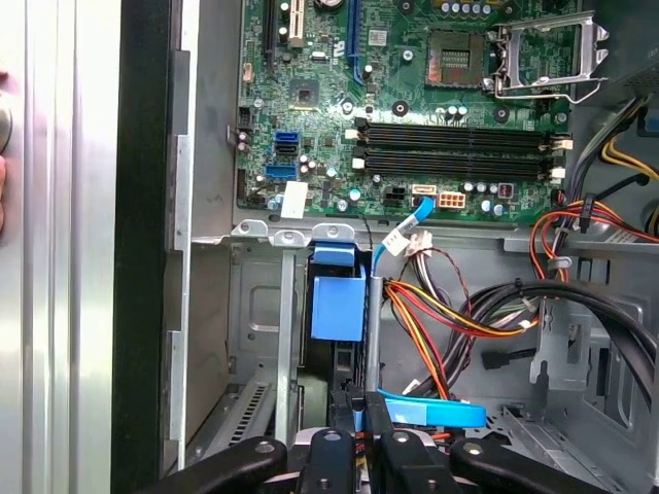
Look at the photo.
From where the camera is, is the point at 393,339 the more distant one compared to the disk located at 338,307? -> Yes
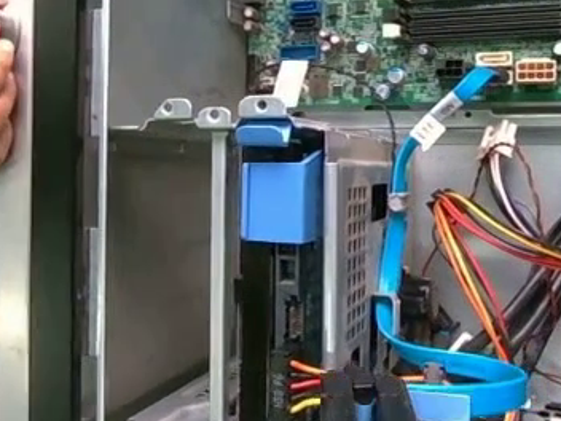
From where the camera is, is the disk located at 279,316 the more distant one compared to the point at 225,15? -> No
